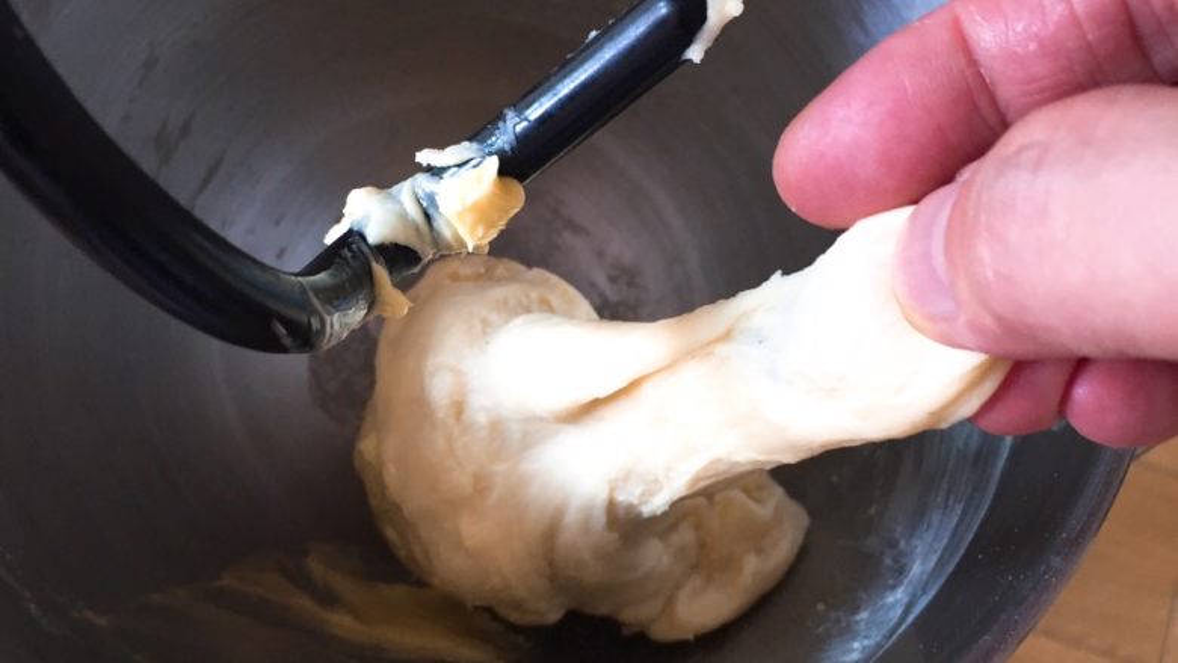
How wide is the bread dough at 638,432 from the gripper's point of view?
74mm
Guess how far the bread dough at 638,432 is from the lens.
335mm
